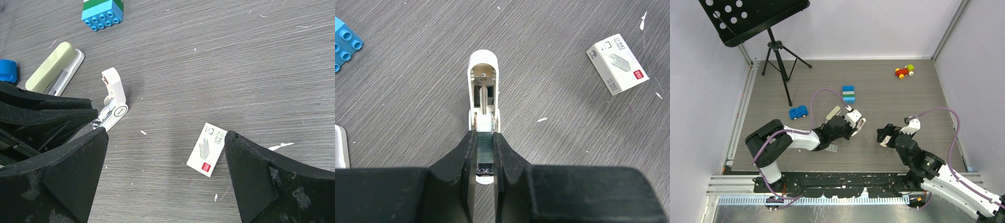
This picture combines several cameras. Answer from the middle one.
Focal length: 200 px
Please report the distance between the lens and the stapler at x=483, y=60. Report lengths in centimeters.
13.2 centimeters
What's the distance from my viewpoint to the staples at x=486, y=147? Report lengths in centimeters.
15.9 centimeters
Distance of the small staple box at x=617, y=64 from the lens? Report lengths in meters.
0.193 meters
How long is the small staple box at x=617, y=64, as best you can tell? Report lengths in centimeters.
5.4 centimeters
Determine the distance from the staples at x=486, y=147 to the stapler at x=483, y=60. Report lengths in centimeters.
6.8 centimeters
